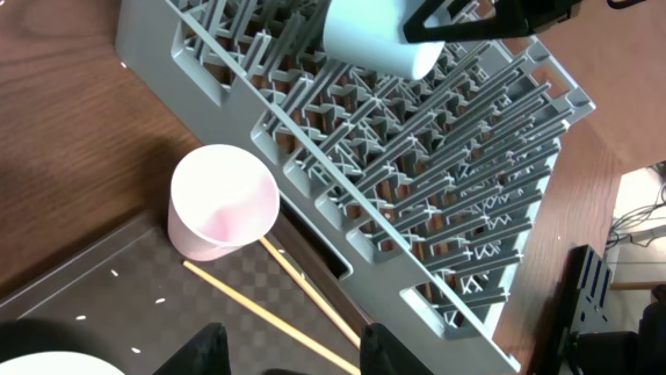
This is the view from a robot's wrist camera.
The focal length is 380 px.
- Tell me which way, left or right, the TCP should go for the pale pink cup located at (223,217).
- Left.
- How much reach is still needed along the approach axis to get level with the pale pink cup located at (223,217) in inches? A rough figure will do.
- Approximately 9 inches.
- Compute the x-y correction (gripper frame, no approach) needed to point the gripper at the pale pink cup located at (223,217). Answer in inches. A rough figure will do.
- 2 inches left; 3 inches down.
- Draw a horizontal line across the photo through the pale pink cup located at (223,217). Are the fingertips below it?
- Yes.
